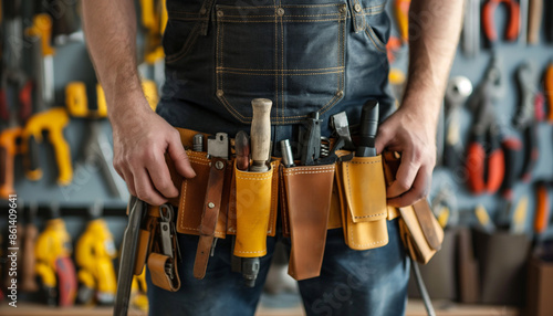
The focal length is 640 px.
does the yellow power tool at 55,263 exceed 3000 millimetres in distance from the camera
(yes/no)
no

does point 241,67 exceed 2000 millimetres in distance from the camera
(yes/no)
no

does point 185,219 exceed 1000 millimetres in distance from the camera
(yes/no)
no

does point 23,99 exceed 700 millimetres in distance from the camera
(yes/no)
yes

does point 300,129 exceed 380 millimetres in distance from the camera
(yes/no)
yes

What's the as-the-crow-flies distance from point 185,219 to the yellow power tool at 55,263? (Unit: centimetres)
Looks like 77.2 centimetres.

